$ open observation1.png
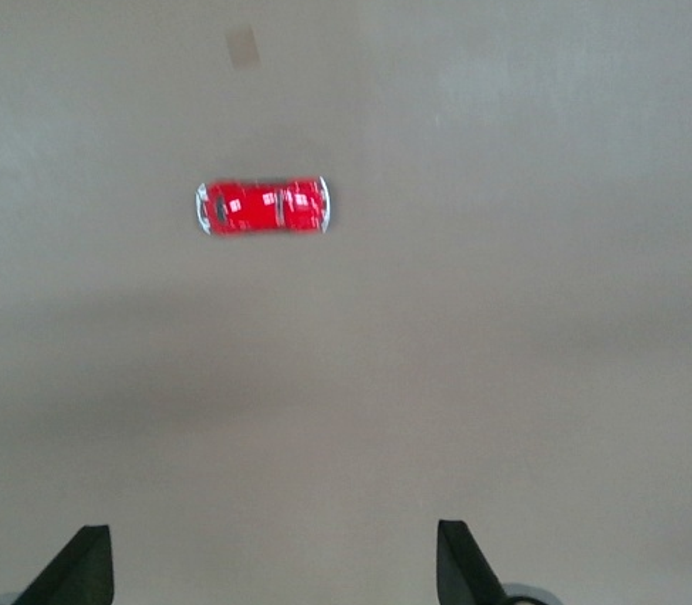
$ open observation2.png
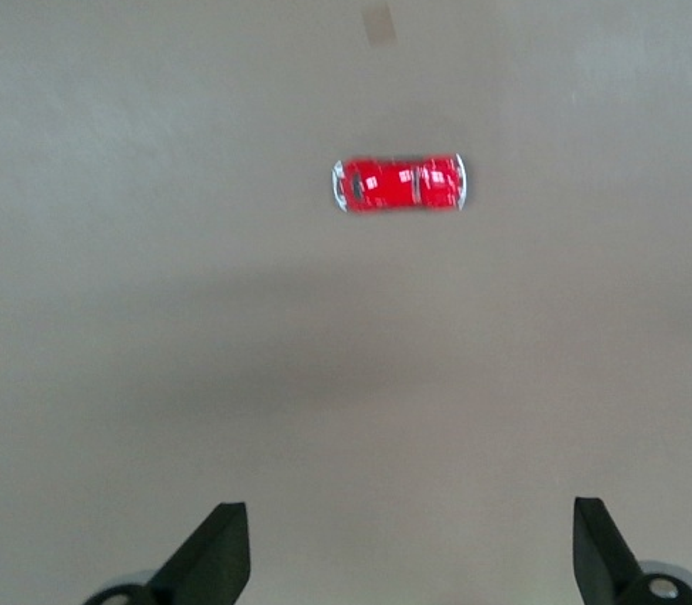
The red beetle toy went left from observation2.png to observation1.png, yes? yes
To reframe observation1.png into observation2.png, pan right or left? left
